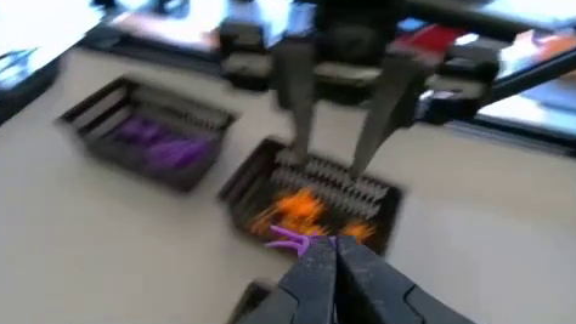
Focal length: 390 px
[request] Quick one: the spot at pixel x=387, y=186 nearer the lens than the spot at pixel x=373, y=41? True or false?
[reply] false
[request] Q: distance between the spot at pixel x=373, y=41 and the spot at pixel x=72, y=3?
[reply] 2.927 meters
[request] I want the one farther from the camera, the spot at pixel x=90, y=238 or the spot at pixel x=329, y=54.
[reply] the spot at pixel x=90, y=238
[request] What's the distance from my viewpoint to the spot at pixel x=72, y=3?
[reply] 2.593 meters
